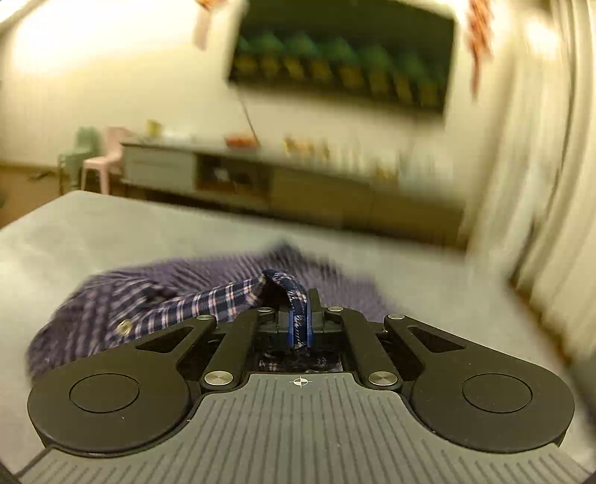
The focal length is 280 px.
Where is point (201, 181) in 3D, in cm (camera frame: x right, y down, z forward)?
(-64.0, -39.4, 164.4)

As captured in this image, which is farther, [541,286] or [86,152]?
[86,152]

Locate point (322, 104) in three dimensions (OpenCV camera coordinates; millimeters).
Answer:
(119, -898, 1639)

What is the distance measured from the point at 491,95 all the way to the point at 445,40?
0.51 m

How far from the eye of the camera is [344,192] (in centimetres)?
155.8

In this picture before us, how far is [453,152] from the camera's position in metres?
1.66

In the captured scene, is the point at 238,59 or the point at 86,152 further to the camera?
the point at 86,152

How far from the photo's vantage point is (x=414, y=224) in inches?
62.86

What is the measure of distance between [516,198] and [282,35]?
174.9cm

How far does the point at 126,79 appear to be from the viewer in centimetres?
159.4

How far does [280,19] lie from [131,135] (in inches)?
55.46

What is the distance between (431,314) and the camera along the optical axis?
0.51 m

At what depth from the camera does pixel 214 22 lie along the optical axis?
1.42 metres

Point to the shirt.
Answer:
(179,298)

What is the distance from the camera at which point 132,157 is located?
157.1 cm

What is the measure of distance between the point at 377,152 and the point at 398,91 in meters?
0.44

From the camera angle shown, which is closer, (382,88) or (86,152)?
(382,88)

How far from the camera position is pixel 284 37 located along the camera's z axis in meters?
1.38
